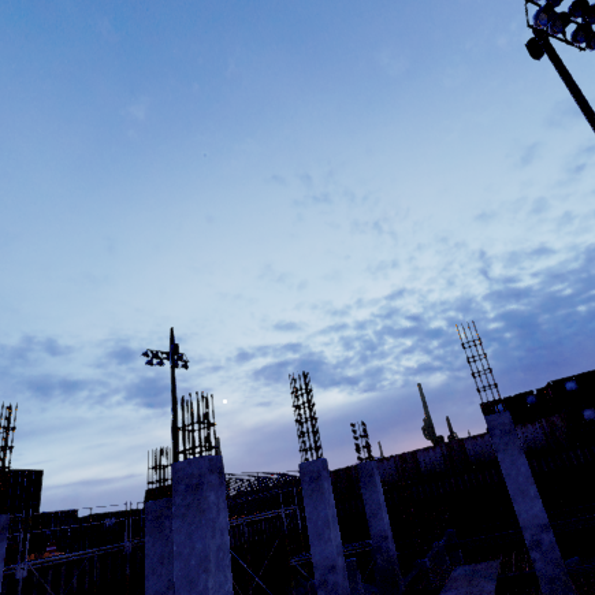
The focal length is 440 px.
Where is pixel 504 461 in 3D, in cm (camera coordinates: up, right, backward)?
(-382, 483, -973)

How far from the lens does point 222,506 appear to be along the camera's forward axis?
755cm

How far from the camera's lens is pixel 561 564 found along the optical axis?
8672 mm

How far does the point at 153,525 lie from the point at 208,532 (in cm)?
725

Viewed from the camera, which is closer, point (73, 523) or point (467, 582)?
point (467, 582)

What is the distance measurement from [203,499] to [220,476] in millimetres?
592

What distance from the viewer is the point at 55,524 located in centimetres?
2754

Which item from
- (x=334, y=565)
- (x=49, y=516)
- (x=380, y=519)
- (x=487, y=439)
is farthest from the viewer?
(x=487, y=439)

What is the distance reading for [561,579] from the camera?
8.60m

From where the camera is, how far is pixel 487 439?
110 ft

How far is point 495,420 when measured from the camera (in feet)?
33.1

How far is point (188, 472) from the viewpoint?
751 centimetres

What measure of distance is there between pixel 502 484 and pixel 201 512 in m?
30.0

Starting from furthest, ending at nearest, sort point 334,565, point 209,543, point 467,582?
point 467,582 > point 334,565 > point 209,543

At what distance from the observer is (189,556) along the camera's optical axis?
23.0 ft

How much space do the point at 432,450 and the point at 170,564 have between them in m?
27.3

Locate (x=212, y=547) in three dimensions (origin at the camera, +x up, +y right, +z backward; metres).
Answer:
(-3.87, -1.24, -7.04)

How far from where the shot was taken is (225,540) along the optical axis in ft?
24.1

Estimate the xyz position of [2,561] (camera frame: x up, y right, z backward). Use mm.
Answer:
(-5102, -5595, -9286)

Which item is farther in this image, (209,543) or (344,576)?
(344,576)

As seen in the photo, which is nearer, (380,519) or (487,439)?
(380,519)

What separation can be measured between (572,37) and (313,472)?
1446 cm

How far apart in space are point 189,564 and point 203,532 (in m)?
0.46
